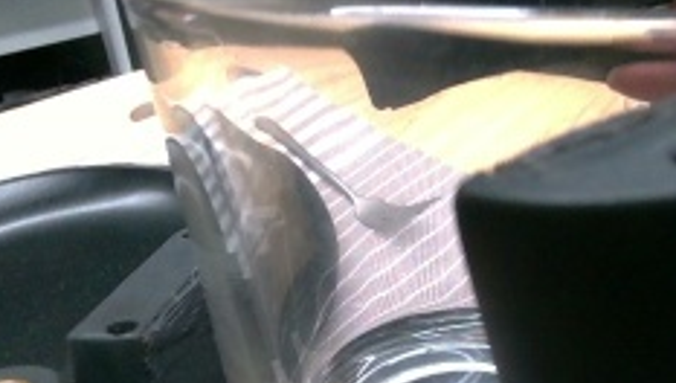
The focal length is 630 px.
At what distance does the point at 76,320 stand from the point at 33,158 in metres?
0.181

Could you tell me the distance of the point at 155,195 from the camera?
34.3 centimetres

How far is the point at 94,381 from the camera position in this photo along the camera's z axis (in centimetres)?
7.6

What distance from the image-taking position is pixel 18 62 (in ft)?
6.660

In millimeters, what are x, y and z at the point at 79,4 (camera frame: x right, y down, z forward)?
(-697, -509, 1838)

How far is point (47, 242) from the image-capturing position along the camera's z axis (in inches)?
12.81

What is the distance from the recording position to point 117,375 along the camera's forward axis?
0.247ft

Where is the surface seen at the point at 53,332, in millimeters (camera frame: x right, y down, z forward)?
(-116, 59, 273)

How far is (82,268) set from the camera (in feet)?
1.013

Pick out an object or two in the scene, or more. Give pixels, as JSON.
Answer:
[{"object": "glass", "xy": [378, 309]}]

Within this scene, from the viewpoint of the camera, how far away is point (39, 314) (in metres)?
0.283

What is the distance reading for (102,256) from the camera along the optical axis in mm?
315
